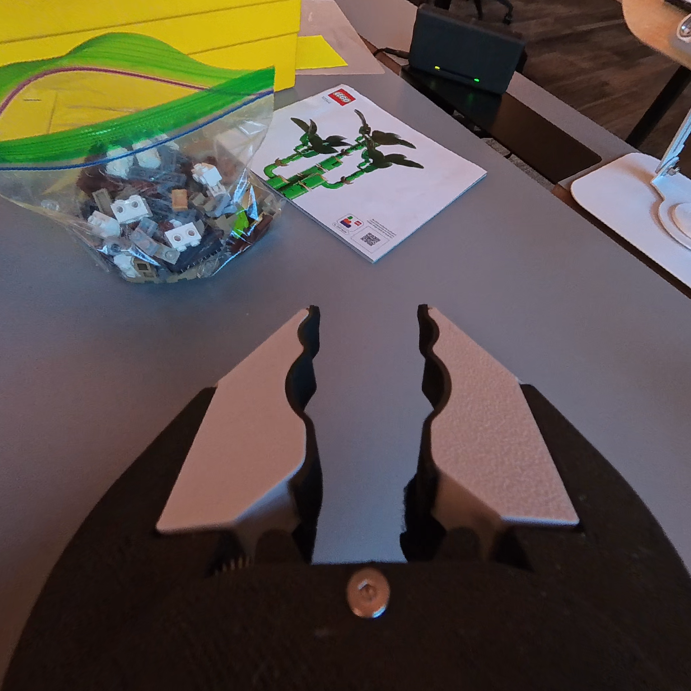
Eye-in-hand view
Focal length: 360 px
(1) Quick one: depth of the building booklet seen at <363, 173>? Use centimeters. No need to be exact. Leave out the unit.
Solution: 33
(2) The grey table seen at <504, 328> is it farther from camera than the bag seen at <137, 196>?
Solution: Yep
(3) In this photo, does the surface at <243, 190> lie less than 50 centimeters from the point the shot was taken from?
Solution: Yep
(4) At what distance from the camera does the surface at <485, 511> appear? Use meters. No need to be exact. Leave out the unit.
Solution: 0.06
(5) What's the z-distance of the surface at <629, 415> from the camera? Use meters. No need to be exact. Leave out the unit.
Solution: 0.23
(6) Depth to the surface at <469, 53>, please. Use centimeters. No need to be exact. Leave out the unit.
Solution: 41
